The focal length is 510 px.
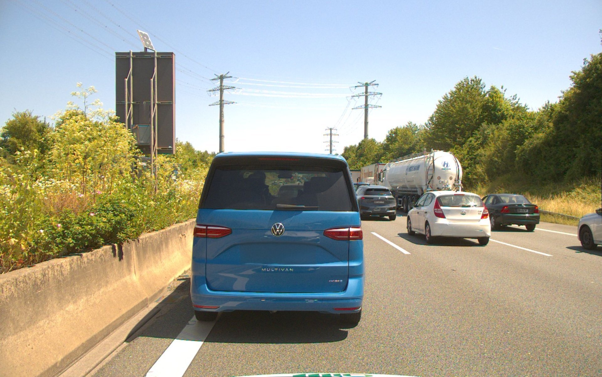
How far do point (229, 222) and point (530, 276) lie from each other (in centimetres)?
638

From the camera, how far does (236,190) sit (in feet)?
16.7

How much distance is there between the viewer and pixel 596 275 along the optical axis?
364 inches

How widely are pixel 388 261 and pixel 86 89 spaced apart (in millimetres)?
7022

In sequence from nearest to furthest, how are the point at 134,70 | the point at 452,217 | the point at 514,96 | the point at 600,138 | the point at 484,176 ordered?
the point at 134,70
the point at 452,217
the point at 600,138
the point at 484,176
the point at 514,96

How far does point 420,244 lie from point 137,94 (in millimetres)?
8434

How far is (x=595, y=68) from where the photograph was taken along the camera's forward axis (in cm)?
3679

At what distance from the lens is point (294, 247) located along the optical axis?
5.05 m

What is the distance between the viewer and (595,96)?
36223 mm

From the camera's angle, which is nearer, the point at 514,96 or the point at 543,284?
the point at 543,284

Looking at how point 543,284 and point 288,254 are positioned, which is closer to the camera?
point 288,254

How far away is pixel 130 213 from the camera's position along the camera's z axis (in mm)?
6405

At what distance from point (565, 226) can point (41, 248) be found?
73.3 feet

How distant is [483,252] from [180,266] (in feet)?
25.4

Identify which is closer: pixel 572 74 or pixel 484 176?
pixel 572 74

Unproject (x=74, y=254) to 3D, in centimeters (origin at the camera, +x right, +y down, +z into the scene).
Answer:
(-244, 69, 533)

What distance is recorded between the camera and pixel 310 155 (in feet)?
16.5

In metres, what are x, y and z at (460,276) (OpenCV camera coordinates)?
(2.71, 1.53, 8.91)

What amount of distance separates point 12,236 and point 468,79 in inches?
2864

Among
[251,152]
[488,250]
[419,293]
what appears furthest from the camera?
[488,250]

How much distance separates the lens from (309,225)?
4.97 metres

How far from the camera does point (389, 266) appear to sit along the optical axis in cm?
978

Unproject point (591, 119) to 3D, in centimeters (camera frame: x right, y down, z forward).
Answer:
(2017, -442, 3571)
